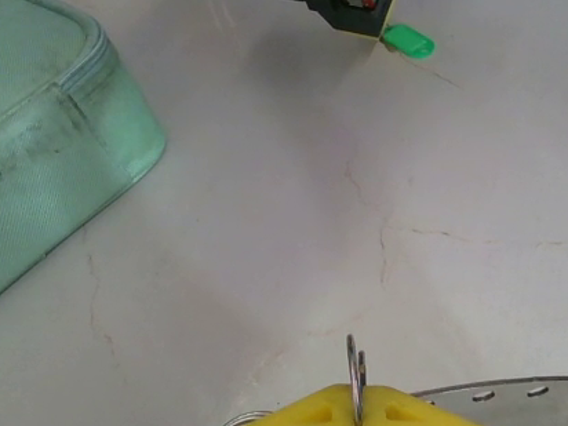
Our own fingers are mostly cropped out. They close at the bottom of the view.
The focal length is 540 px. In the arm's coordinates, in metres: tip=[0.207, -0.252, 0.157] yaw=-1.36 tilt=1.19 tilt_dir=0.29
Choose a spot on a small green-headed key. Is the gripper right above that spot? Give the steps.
Small green-headed key: at (410, 42)
Spot straight below the gripper: below the image
Gap right in the image ≈ 0.015 m
Gap up in the image ≈ 0.329 m
Image right, in the arm's axes = (cos(yaw), sin(yaw)) = (cos(-1.36), sin(-1.36)) = (0.209, -0.978)
Image up, in the arm's axes = (-sin(yaw), cos(yaw)) = (0.978, 0.209)
Move = gap right × image right + gap up × image up = 0.015 × (0.209, -0.978) + 0.329 × (0.978, 0.209) = (0.325, 0.054) m
Goal = tip + move = (0.207, -0.252) + (0.325, 0.054) = (0.532, -0.198) m
Distance to move = √(0.325² + 0.054²) = 0.329 m
Lined up (within 0.02 m)? 0.329 ≥ 0.02, so no
